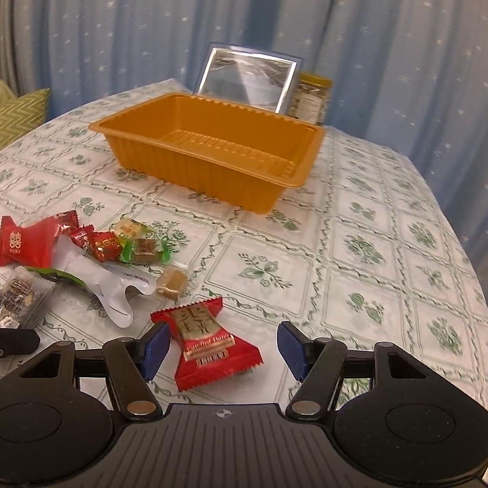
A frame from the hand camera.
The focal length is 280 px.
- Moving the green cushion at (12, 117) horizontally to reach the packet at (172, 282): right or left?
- right
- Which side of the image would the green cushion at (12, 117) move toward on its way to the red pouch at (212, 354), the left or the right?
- right
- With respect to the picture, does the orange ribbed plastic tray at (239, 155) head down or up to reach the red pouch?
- down
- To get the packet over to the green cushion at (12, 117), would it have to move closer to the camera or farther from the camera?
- farther
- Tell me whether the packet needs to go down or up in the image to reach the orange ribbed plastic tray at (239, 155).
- up
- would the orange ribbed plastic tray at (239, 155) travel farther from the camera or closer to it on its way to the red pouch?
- closer
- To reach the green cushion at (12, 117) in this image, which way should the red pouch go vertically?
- up
